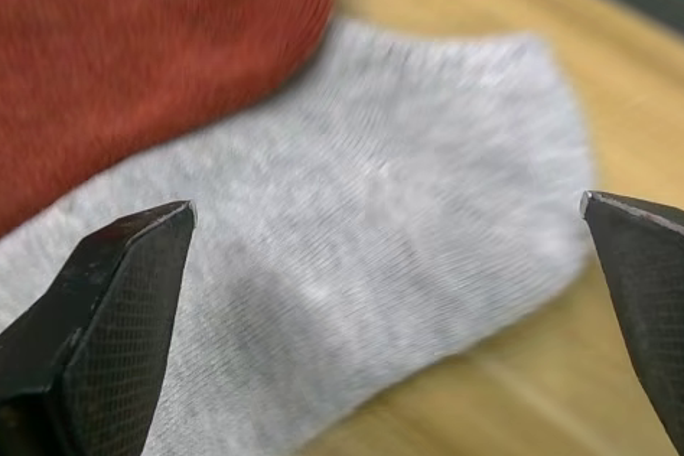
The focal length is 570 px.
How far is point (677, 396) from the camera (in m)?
0.075
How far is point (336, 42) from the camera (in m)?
0.160
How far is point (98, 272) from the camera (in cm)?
7.0
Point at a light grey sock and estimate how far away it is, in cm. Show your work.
Position in the image: (388, 215)
Edge pixels: (141, 154), (320, 430)
Size in the image = sqrt((320 - 141)**2 + (430 - 154)**2) = 329 px
Actual size ~ 7.9 cm
Depth = focal length * actual size / size in the image = 570 * 7.9 / 329 = 13.7 cm
